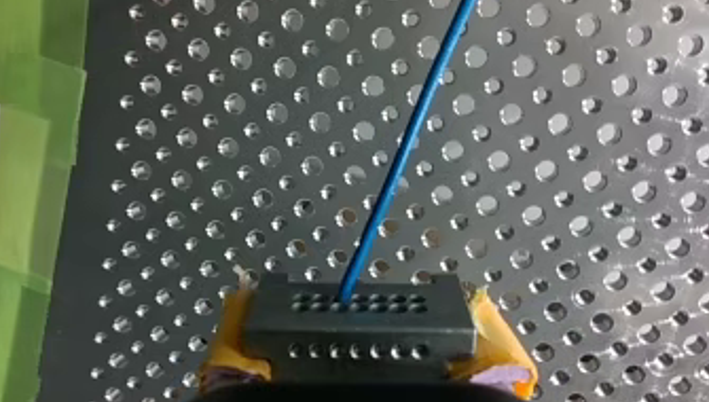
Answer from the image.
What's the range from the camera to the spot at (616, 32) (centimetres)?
25.9
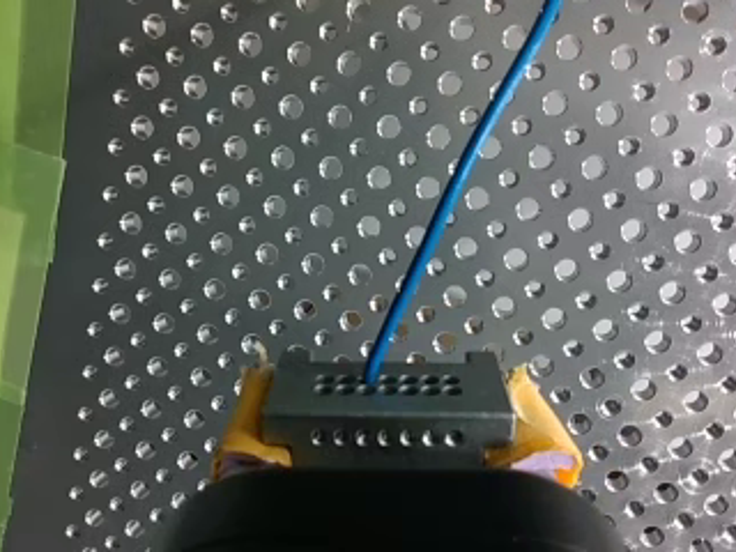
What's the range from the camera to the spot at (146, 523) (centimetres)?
31.9
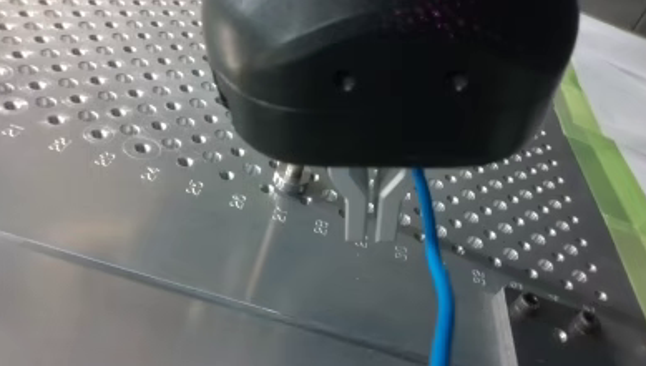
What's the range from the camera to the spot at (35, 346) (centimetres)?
15.6
